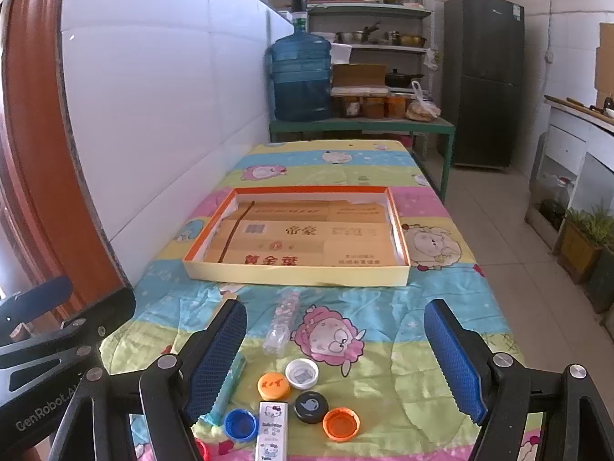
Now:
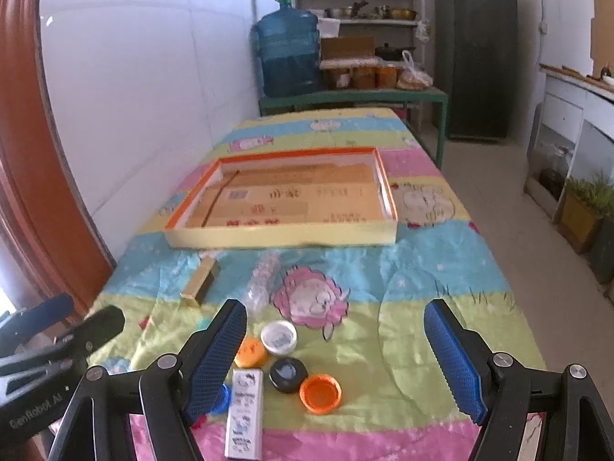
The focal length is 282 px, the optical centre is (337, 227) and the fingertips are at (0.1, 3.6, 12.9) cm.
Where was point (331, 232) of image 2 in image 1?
[347, 273]
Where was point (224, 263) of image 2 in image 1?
[245, 299]
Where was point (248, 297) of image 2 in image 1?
[271, 334]
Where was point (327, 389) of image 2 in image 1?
[347, 421]
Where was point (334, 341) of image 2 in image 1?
[352, 377]
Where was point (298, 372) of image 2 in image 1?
[320, 405]
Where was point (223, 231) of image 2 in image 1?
[243, 267]
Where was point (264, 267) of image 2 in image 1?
[286, 306]
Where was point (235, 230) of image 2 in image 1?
[255, 268]
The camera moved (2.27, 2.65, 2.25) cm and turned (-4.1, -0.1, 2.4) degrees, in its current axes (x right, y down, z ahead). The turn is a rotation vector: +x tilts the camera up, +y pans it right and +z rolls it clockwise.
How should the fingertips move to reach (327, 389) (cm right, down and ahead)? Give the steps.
In image 1: (347, 421)
Lens distortion: too large to triangulate
Depth ≈ 19.1 cm
Right of the camera ≈ -0.8 cm
Down from the camera ≈ 12.5 cm
From the fingertips = (right, down, depth) - fingertips = (-0.8, 12.5, 19.1) - (0.1, 3.6, 12.9) = (-0.9, 8.9, 6.2) cm
Between the fingers? no
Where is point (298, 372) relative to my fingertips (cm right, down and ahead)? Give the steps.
In image 1: (320, 405)
Lens distortion: too large to triangulate
Depth ≈ 19.6 cm
Right of the camera ≈ -3.1 cm
Down from the camera ≈ 11.2 cm
From the fingertips = (right, down, depth) - fingertips = (-3.1, 11.2, 19.6) - (0.1, 3.6, 12.9) = (-3.2, 7.6, 6.7) cm
Between the fingers? no
